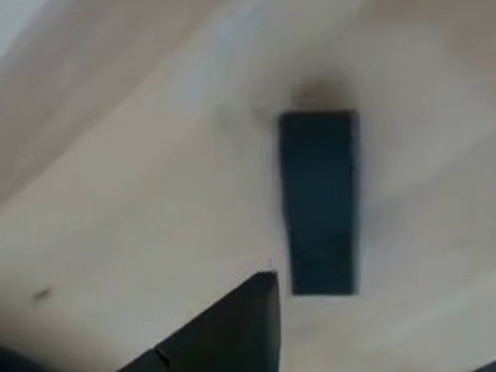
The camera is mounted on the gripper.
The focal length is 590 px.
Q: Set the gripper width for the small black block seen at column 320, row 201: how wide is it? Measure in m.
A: 0.021 meters, roughly.
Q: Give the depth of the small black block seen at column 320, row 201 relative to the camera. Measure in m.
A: Somewhere near 0.161 meters.
